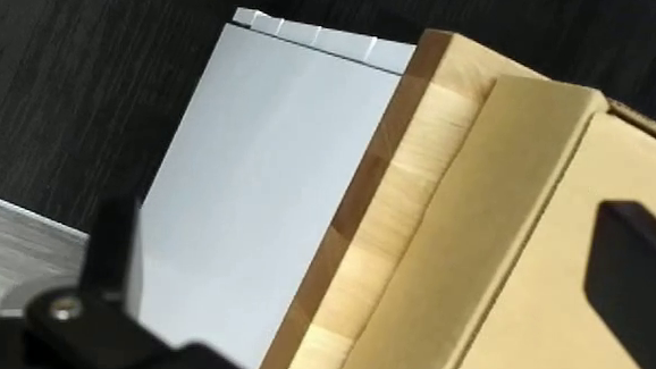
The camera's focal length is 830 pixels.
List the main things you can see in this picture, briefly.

Cardboard box, wooden board edge, pale grey panel, dark surface, black gripper parts

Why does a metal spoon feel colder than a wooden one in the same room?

Metal conducts heat away from your hand faster than wood does, so it feels colder even at the same temperature.

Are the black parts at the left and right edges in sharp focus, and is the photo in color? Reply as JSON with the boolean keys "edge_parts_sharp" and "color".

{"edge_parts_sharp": false, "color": true}

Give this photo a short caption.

Gripper's view over a box and wooden edge

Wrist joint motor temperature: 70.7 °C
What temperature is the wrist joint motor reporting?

The wrist joint motor is reporting 70.7 °C.

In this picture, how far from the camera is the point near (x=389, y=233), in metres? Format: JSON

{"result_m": 0.400}

